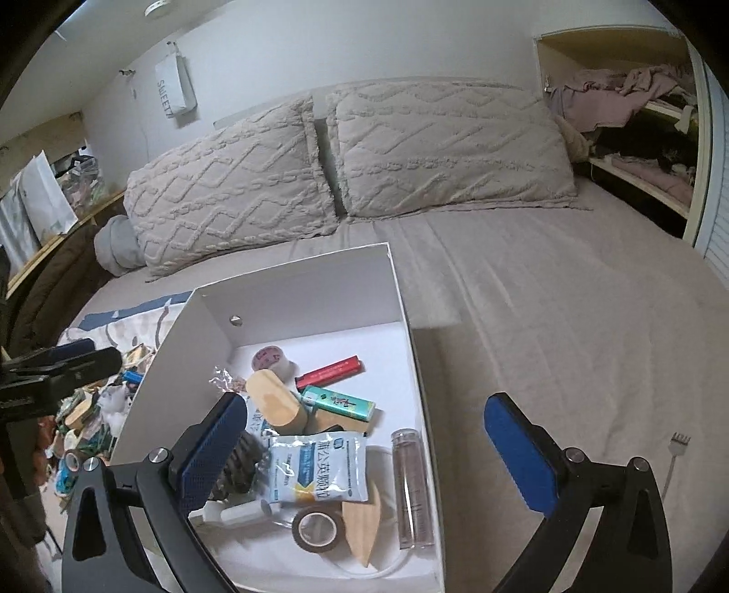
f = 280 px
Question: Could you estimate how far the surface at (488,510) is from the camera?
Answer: 181 mm.

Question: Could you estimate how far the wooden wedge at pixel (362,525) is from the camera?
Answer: 169 mm.

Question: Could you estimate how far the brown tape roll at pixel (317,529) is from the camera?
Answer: 165 mm.

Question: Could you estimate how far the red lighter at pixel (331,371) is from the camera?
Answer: 307 mm.

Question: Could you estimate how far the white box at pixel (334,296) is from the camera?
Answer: 335 mm.

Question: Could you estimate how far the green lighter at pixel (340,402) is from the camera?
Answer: 268 mm.

